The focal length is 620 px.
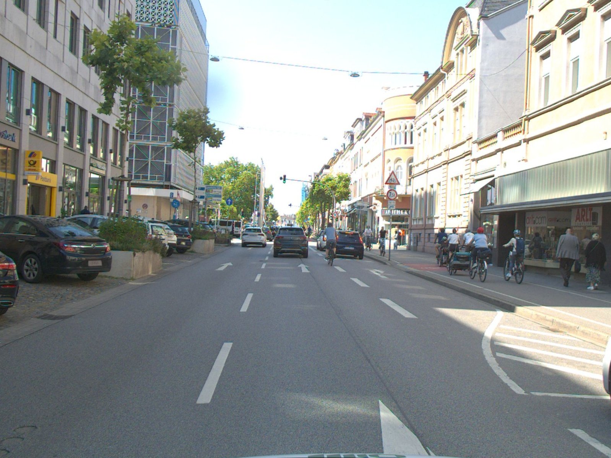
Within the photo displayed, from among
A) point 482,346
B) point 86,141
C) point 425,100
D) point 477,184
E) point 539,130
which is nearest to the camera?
point 482,346

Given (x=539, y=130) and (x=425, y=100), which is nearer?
(x=539, y=130)

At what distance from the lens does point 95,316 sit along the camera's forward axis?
34.7ft

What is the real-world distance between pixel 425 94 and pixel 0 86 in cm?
3063

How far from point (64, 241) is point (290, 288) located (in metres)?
5.43

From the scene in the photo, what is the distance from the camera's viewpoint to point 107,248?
14.9 metres

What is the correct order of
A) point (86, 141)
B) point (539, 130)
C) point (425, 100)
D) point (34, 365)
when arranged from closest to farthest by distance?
point (34, 365), point (539, 130), point (86, 141), point (425, 100)

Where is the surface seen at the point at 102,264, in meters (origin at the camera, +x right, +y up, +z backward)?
(-4.85, -0.81, -14.91)

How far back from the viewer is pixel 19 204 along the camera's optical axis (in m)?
30.6

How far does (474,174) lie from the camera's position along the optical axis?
111 ft

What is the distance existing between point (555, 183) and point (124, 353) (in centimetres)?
1996

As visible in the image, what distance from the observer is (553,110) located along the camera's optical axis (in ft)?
80.3

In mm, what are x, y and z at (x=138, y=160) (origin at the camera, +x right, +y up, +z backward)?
(-18469, 7169, -68630)

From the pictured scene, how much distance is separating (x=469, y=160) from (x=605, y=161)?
609 inches

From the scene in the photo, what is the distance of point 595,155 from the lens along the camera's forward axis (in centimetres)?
2039

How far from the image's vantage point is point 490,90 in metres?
34.3

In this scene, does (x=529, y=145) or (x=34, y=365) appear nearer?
(x=34, y=365)

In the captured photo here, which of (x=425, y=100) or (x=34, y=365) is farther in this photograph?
(x=425, y=100)

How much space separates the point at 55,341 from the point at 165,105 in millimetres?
63381

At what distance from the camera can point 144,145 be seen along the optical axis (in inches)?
2698

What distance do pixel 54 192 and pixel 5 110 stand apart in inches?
299

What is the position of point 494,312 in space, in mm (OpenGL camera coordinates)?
(4050, -1709, -13087)

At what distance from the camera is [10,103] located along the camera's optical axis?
2982 cm
